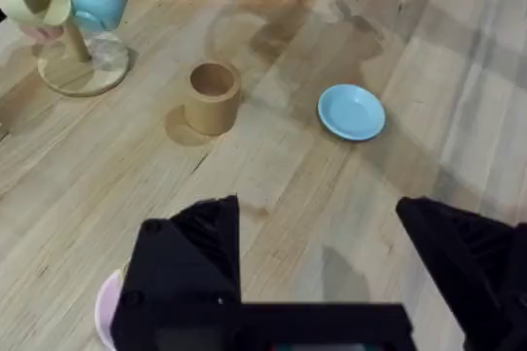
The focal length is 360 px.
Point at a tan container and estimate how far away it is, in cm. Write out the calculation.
Pixel: (214, 87)
Endpoints: (209, 135), (215, 63)
Apparent size = sqrt((215 - 209)**2 + (135 - 63)**2) = 72 px
Physical size ~ 7.5 cm
Distance from the camera = focal length * physical size / apparent size = 360 * 7.5 / 72 = 37.5 cm
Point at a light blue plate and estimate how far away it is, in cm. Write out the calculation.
Pixel: (350, 110)
Endpoints: (318, 112), (384, 112)
Apparent size = 384 - 318 = 66 px
Physical size ~ 7.8 cm
Distance from the camera = focal length * physical size / apparent size = 360 * 7.8 / 66 = 42.5 cm
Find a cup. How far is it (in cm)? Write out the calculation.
Pixel: (99, 14)
Endpoints: (74, 15), (121, 15)
Apparent size = 121 - 74 = 47 px
Physical size ~ 4.1 cm
Distance from the camera = focal length * physical size / apparent size = 360 * 4.1 / 47 = 31.4 cm
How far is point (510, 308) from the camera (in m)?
0.10
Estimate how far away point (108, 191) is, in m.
0.35
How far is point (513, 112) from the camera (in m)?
0.45
